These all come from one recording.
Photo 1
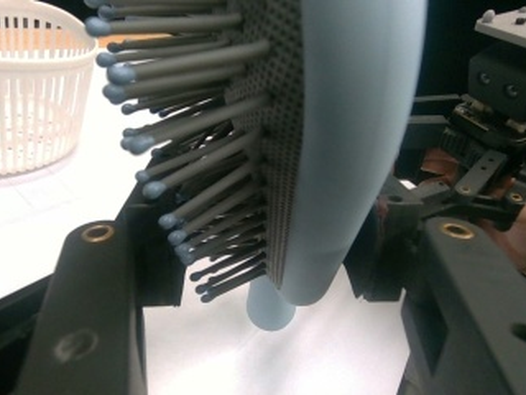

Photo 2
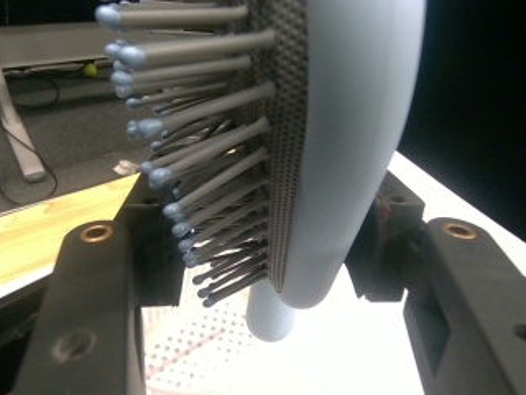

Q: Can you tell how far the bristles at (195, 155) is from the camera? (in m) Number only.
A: 0.069
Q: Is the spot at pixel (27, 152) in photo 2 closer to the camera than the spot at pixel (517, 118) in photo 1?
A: No.
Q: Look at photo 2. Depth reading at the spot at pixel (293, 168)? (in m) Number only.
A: 0.068
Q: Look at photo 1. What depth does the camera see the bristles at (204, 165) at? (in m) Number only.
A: 0.070
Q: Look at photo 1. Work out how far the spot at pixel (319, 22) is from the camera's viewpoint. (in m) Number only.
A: 0.049
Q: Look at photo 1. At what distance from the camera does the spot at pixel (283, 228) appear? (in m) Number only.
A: 0.080
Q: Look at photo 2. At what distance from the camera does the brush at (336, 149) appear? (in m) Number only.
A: 0.061
